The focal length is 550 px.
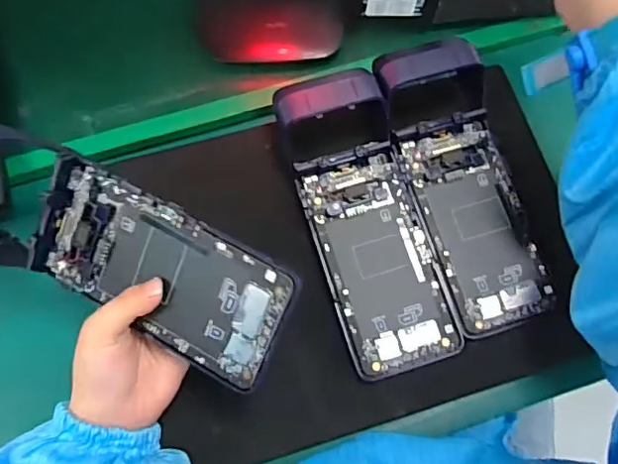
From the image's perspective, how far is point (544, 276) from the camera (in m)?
0.408

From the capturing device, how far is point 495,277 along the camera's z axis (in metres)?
0.408

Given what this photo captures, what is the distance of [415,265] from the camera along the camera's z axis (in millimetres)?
409

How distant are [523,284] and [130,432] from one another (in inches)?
11.31

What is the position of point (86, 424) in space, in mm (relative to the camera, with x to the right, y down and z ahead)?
(-129, 112, 322)

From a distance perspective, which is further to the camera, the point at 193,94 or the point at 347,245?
the point at 193,94

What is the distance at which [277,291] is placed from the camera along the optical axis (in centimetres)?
29.8

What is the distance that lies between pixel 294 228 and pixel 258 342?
13.5 centimetres

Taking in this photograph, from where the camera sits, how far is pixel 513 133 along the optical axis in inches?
18.20

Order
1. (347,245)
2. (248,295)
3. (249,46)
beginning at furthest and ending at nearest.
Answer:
1. (249,46)
2. (347,245)
3. (248,295)

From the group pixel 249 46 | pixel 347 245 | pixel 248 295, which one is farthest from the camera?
pixel 249 46

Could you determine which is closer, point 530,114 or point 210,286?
point 210,286

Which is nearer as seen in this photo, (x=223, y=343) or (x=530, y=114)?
(x=223, y=343)

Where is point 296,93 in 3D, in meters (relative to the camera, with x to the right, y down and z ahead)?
(-0.009, -0.102, 0.409)

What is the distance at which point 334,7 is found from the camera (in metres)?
0.466

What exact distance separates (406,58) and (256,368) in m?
0.260

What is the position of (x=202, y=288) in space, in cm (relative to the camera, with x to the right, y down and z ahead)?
(-6.0, 3.2, 31.3)

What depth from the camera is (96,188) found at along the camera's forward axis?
0.329 meters

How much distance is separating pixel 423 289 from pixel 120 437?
225 mm

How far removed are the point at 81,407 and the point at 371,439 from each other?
0.566 ft

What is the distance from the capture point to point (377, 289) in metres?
0.402

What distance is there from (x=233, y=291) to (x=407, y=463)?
0.451 ft

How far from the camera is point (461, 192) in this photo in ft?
1.399
